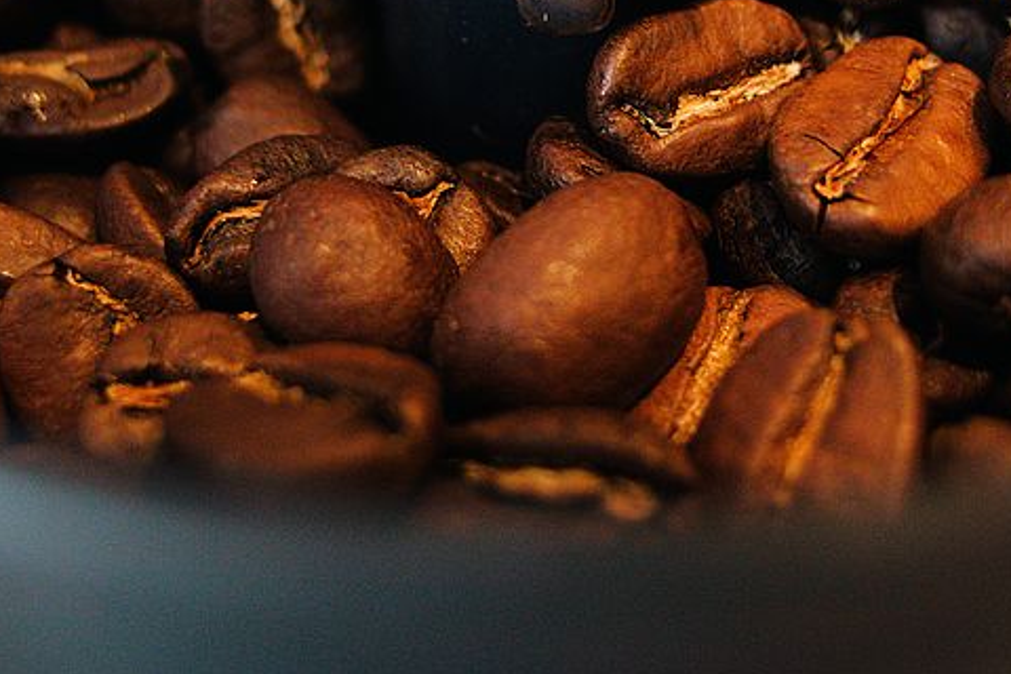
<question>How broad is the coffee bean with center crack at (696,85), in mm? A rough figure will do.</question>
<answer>About 8 millimetres.</answer>
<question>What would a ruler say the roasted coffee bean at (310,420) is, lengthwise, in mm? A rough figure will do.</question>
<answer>About 11 millimetres.</answer>
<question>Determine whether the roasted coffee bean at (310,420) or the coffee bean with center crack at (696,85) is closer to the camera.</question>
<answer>Going with the roasted coffee bean.</answer>
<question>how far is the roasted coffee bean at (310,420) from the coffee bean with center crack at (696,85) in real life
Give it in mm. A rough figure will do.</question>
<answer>Somewhere around 33 millimetres.</answer>
